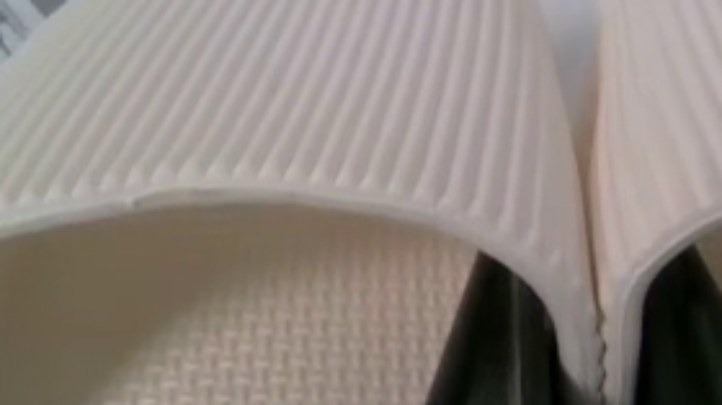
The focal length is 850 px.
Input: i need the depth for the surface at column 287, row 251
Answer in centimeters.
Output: around 14.8 cm
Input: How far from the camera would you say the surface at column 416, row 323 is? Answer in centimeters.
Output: around 13.9 cm
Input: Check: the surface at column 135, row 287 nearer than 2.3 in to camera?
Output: no
